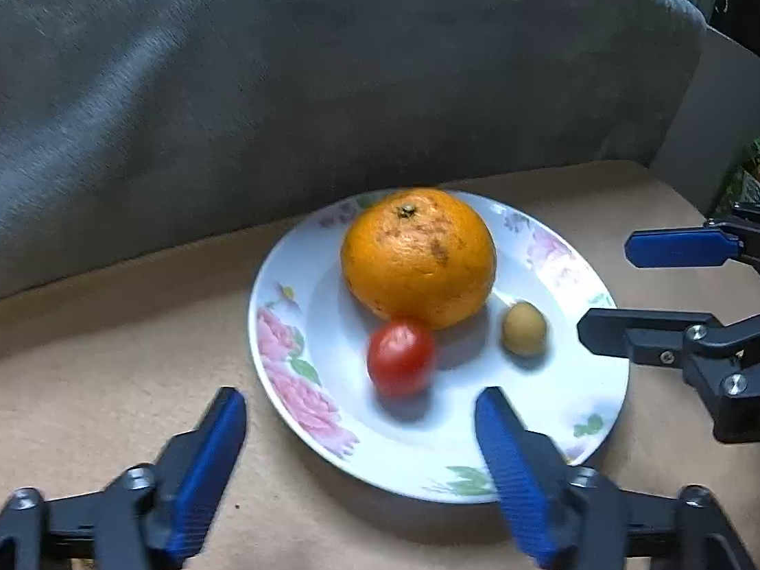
If a camera's view just spans the red tomato at (401, 350), would the large orange at (420, 251) at that same distance fit inside it too?
No
If the left arm grips the large orange at (420, 251) across its width and the right arm grips the red tomato at (401, 350) the same way, which arm's gripper is open narrower, left arm or right arm?
Right arm
After applying np.flipud to the image, which would appear lower, the large orange at (420, 251) or the red tomato at (401, 350)?
The large orange
